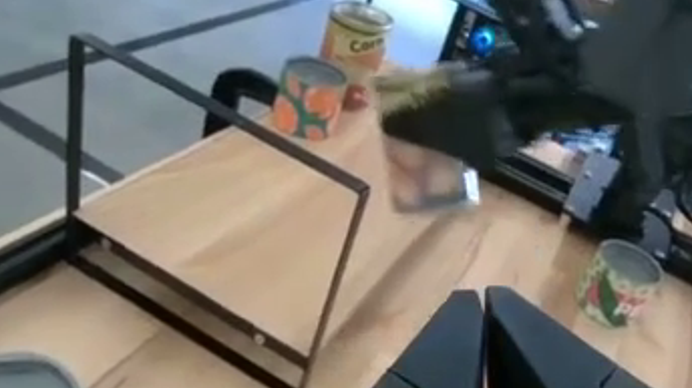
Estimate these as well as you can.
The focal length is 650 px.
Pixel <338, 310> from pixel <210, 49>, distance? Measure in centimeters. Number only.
252.4
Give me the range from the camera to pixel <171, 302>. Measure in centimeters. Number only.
49.0
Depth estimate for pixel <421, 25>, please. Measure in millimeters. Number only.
3436
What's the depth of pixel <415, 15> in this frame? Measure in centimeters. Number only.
352.4
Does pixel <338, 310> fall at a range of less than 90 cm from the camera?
Yep.
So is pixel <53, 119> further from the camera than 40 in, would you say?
Yep.
